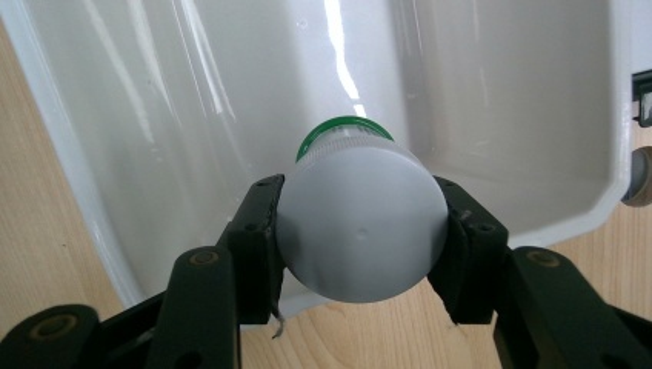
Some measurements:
the white bottle near (362, 223) depth (from camera)	8.1 cm
pixel (208, 291) depth	6.1 cm
further back: pixel (377, 328) or pixel (191, 265)	Pixel (377, 328)
